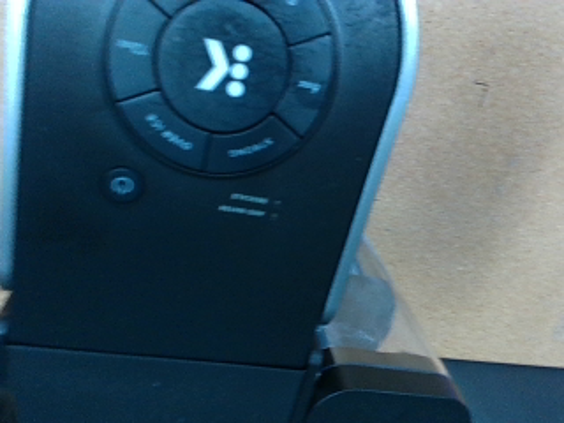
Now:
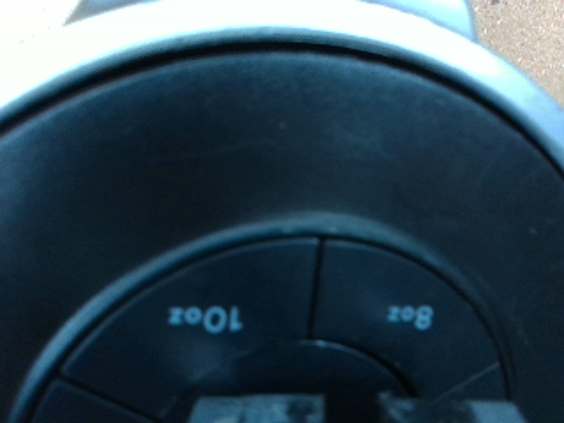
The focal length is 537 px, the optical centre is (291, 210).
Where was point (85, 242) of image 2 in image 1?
out of view
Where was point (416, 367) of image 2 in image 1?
[285, 26]
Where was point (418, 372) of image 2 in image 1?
[286, 29]
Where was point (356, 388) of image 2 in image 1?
[256, 30]
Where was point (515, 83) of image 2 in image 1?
out of view
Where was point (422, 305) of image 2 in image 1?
out of view
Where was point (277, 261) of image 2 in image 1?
out of view
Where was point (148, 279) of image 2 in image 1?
out of view
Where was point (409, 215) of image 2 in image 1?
out of view
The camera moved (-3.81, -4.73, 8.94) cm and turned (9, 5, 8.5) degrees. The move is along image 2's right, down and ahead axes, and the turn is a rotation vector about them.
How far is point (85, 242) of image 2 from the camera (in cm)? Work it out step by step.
Same point in image 1: out of view, so can't triangulate
Depth ≈ 5.8 cm
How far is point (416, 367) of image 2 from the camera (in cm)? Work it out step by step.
Same point in image 1: (285, 26)
Lens distortion: small
Corrected for the turn = (285, 26) rotated by (-9, -5, -8.5) degrees = (219, 121)
Parallax in y = 121 - 367 = -246 px
Pixels from centre = 121 - 210 = -89 px
Depth = (focal length · move down - pixels from centre · move ahead) / parallax = (537 · (-4.73) - (-89) · 8.94) / (-246) = (-2540.01 - (-795.66)) / (-246) = -1744.35 / (-246) = 7.1 cm
